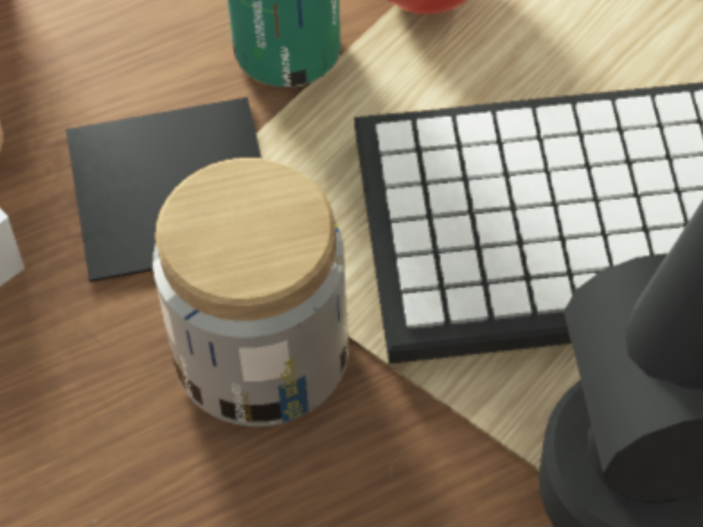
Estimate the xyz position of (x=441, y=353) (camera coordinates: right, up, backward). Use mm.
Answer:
(39, -39, -740)

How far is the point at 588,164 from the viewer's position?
0.785 metres

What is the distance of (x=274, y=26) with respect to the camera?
2.592 ft

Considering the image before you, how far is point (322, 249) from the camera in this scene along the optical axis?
0.660 m

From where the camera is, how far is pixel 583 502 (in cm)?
66.8

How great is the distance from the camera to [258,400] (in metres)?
0.704

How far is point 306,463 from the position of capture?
72.2 centimetres

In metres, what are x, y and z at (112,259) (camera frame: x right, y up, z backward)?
(-0.108, 0.002, -0.776)

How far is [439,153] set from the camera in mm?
787

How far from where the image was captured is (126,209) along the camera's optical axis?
0.791 metres

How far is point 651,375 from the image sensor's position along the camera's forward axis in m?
0.600

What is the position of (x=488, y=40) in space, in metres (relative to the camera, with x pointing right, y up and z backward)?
(0.068, 0.111, -0.846)
